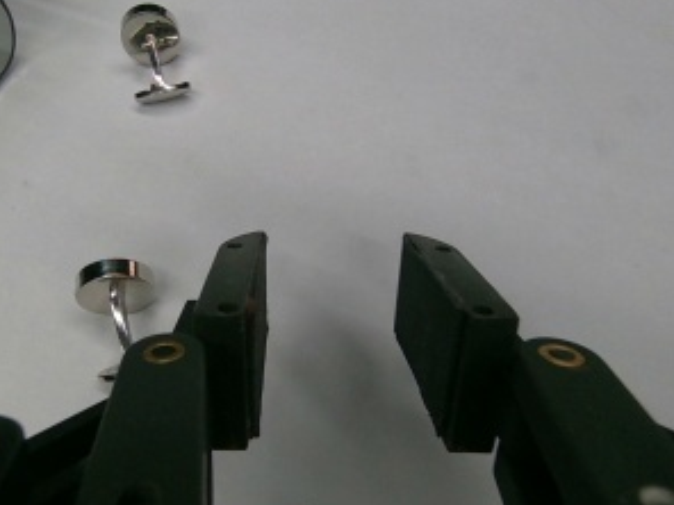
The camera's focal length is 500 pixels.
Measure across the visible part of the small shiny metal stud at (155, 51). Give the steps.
True span: about 1.5 cm
Edge pixels: (133, 57), (177, 46)
Span in the image = sqrt((177 - 133)^2 + (57 - 46)^2) = 45 px
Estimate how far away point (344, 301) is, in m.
0.12
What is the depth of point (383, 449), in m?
0.11
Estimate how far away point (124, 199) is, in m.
0.14
